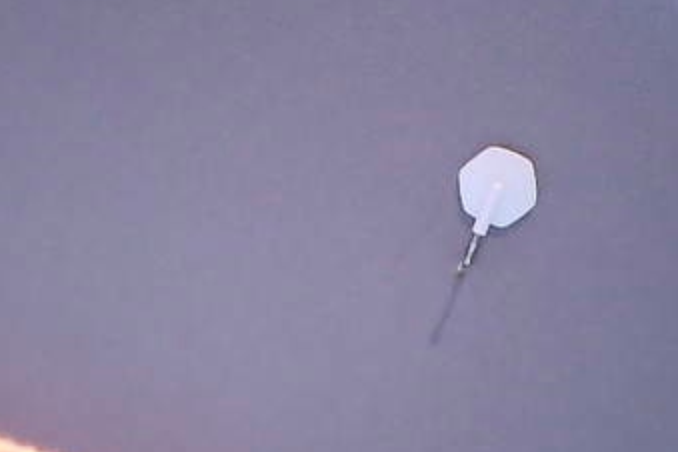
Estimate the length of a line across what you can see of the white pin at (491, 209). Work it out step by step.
Physical size ≈ 2.7 cm
Opposite edges: (463, 209), (531, 209)
Size in pixels = 531 − 463 = 68 px
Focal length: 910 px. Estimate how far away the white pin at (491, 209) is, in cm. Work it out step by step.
Depth = focal length × physical size ÷ size in pixels = 910 × 2.7 ÷ 68 = 36.1 cm
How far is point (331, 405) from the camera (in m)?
0.400
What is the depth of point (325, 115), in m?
0.363
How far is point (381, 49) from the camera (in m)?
0.350
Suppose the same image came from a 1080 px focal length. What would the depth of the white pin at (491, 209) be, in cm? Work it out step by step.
Depth = focal length × physical size ÷ size in pixels = 1080 × 2.7 ÷ 68 = 42.9 cm
